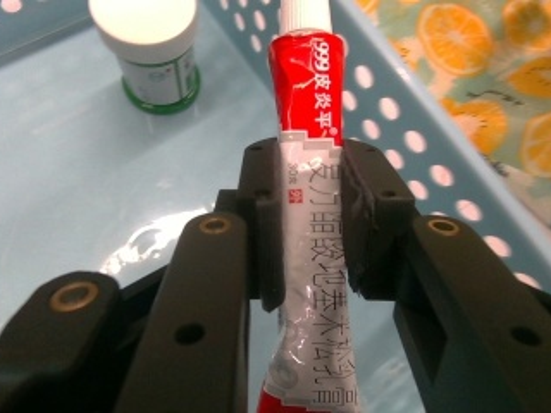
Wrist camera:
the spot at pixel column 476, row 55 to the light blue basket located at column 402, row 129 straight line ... 13 centimetres
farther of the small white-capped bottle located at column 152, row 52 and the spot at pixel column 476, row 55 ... The spot at pixel column 476, row 55
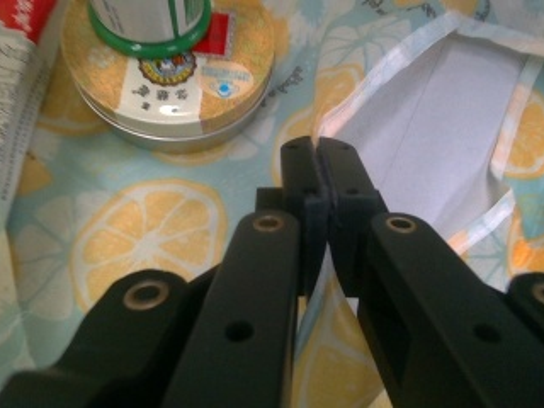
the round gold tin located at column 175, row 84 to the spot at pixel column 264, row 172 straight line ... 5 centimetres
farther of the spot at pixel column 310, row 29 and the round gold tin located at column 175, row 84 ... The spot at pixel column 310, row 29
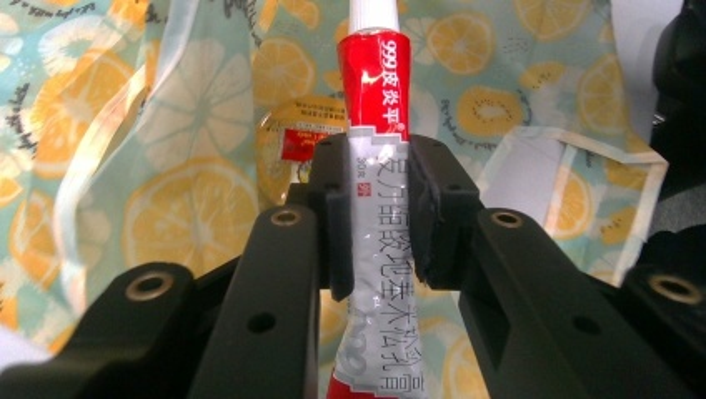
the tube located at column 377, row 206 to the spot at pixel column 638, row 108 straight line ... 29 centimetres
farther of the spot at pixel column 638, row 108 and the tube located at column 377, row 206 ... The spot at pixel column 638, row 108
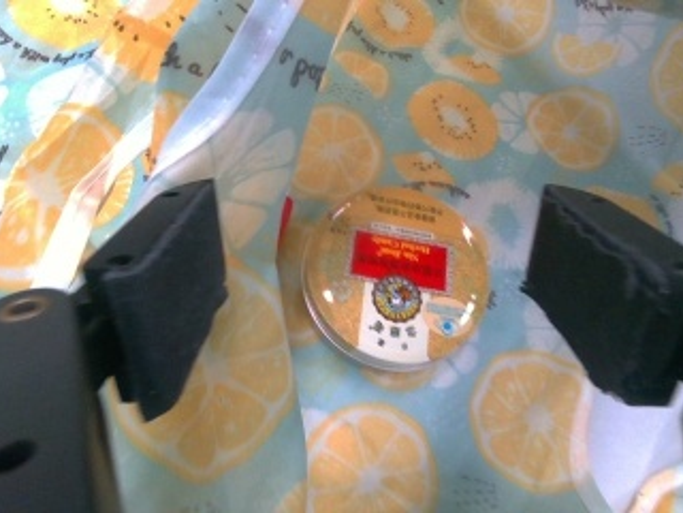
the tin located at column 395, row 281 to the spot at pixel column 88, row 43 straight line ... 18 centimetres
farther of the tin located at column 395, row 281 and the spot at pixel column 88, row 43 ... The spot at pixel column 88, row 43
